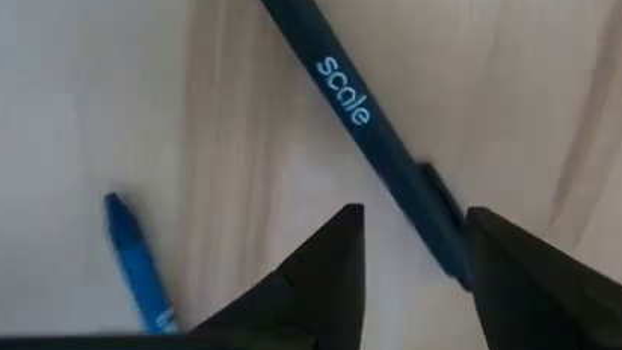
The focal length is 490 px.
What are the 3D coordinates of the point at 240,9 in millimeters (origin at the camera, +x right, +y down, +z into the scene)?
(-16, -39, 117)

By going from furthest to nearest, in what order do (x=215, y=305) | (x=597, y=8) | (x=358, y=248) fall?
(x=215, y=305), (x=597, y=8), (x=358, y=248)

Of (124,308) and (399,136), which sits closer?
(399,136)

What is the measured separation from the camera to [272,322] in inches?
2.41

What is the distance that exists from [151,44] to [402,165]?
2.66 inches

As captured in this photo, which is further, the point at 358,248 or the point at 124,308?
the point at 124,308

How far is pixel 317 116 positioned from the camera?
0.128 meters

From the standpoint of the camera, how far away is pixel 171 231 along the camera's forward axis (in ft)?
0.476

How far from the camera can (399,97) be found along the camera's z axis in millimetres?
125

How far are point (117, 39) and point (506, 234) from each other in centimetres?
9.8

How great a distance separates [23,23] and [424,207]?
0.106 meters

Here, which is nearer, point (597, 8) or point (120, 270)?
point (597, 8)

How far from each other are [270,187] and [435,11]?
64 mm

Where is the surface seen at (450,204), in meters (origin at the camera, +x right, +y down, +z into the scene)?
(0.039, 0.008, 0.135)

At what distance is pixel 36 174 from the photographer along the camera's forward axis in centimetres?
13.8

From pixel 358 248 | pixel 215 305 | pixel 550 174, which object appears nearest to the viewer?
pixel 358 248

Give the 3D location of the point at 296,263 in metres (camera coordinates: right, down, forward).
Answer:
(-0.002, 0.014, 0.078)

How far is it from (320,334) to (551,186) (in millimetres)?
102

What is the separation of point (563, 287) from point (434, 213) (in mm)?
66

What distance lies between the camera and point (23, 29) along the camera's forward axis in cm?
12.1

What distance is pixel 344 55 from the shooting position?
0.379 feet

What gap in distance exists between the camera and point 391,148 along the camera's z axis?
123 millimetres

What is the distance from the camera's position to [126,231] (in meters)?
0.139
